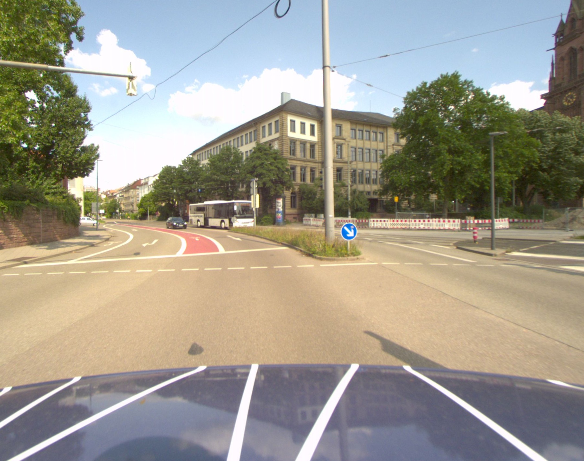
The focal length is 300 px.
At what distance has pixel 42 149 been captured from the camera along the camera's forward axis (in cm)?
2570

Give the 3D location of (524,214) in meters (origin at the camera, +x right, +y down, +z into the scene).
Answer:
(35.41, -2.68, 50.83)

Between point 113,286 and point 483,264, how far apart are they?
11876 mm

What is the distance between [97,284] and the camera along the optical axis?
7324 mm

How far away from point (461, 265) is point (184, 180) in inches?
2433

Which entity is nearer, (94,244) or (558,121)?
(94,244)

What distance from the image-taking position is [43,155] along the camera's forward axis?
25.9 metres

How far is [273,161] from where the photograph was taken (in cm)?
4249

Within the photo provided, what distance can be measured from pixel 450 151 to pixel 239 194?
110 ft

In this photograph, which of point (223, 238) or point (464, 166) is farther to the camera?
point (464, 166)

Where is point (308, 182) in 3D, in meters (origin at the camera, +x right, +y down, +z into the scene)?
(2.64, -8.90, 54.64)

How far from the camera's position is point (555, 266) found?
1082cm

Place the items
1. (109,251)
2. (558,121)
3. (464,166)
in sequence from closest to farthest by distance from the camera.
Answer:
(109,251) → (464,166) → (558,121)

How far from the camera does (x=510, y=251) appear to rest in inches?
595

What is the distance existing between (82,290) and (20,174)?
26.0m

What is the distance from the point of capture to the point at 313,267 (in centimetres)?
996

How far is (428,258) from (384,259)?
1.77m

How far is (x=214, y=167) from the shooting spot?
52110 mm

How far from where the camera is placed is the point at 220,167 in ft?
169

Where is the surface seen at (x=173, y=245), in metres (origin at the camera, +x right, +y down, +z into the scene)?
(-7.41, 0.92, 17.50)

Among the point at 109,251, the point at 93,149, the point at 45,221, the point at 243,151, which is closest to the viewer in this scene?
the point at 109,251

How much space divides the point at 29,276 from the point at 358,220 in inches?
1238

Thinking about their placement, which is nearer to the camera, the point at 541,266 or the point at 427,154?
the point at 541,266
